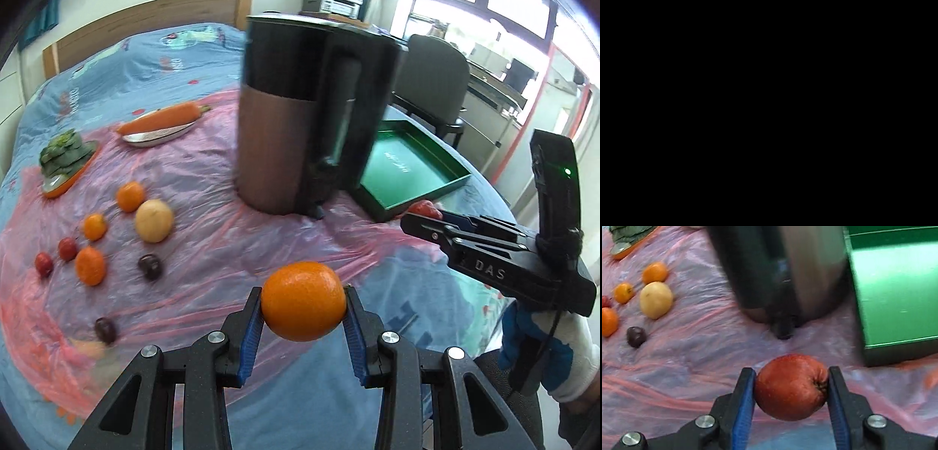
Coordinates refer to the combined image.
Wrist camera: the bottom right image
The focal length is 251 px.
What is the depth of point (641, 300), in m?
0.309
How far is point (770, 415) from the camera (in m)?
0.105
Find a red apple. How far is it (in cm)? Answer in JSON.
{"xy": [791, 387], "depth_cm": 10.0}
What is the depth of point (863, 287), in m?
0.276
